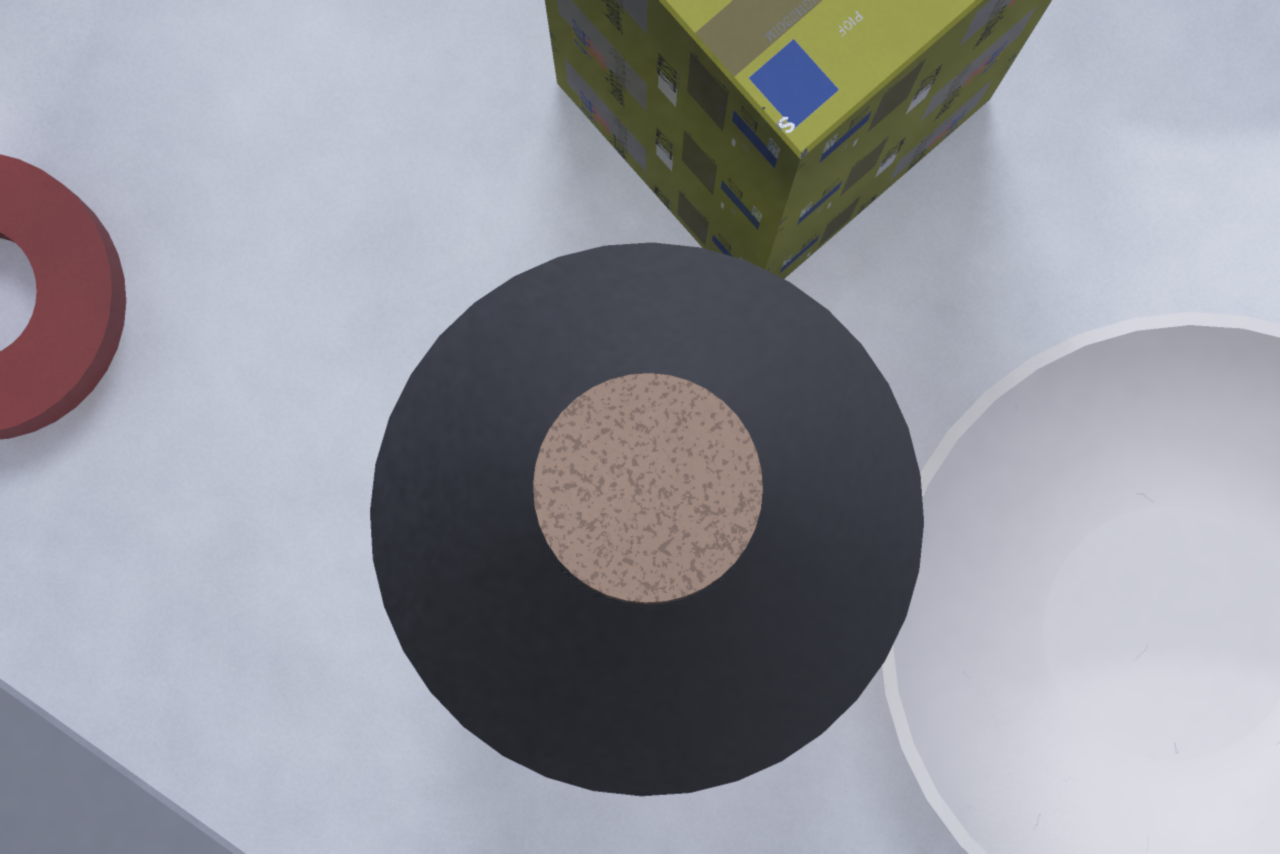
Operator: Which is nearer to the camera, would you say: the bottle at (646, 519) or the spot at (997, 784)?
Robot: the bottle at (646, 519)
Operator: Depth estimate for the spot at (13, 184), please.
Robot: ~66.4 cm
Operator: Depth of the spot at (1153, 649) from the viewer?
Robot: ~67.0 cm
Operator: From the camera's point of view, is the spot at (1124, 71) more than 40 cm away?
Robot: yep
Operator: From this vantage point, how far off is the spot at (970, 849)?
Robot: ~62.9 cm
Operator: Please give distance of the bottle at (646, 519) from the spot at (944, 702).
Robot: ~29.9 cm
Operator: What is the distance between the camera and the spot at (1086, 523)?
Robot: ~67.2 cm
